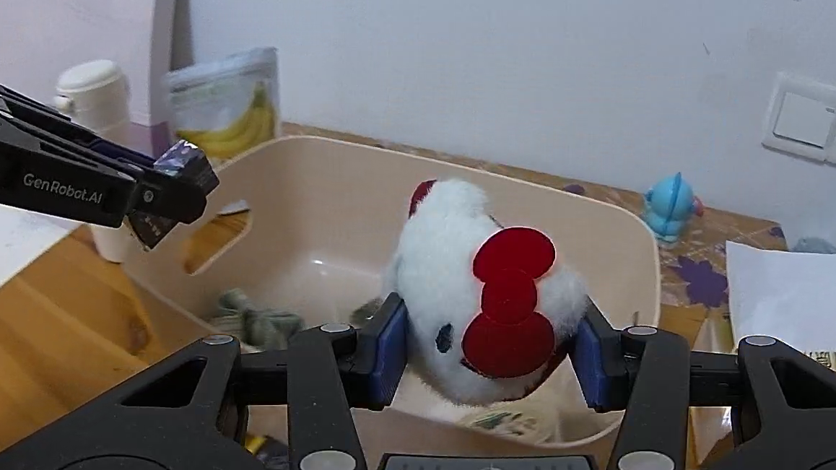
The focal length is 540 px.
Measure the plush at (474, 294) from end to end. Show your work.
True span: about 4.5 cm
Endpoints: (418, 373), (523, 226)
Apparent span = sqrt((523 - 418)^2 + (373 - 226)^2) = 181 px
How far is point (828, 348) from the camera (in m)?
0.304
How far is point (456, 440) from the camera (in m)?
0.200
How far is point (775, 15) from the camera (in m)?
0.500
